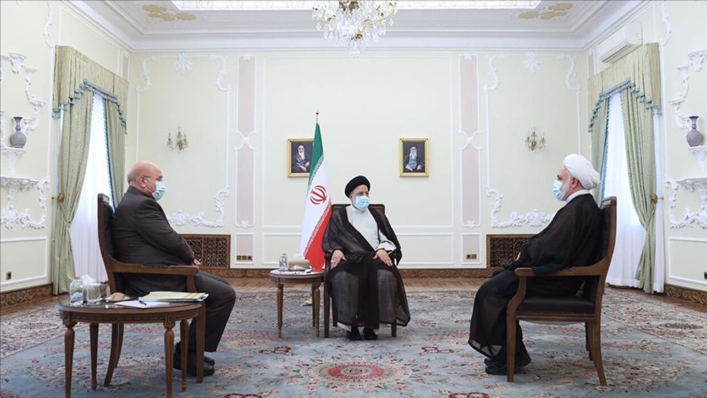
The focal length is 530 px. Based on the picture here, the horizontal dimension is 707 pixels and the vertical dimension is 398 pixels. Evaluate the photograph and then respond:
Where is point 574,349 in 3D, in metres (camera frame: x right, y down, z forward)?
(1.68, 1.14, 4.03)

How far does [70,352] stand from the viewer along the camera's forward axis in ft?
9.09

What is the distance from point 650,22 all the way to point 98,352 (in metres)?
7.83

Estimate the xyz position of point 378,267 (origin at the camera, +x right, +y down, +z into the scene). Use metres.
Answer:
(0.22, 0.59, 4.58)

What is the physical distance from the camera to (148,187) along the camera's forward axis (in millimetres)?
3428

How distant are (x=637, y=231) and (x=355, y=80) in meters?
5.20

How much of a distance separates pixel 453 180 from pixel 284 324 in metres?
5.23

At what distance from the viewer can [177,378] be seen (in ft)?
10.8

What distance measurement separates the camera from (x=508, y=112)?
9.56 metres

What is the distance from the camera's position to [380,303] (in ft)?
14.8

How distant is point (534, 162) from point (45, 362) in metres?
8.11

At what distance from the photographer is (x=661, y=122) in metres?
7.12

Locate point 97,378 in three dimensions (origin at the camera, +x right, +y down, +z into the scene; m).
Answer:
(-1.59, 1.11, 3.28)

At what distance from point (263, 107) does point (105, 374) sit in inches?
269

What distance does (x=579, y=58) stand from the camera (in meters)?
9.59

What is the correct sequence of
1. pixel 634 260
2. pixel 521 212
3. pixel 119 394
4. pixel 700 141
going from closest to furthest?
pixel 119 394 < pixel 700 141 < pixel 634 260 < pixel 521 212

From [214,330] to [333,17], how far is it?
4507 millimetres

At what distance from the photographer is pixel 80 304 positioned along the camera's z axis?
279cm

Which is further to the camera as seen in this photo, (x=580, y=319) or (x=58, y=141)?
(x=58, y=141)

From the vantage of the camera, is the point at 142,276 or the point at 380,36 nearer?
the point at 142,276

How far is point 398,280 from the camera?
4574mm

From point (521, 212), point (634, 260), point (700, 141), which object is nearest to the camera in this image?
point (700, 141)

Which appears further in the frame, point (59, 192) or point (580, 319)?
point (59, 192)
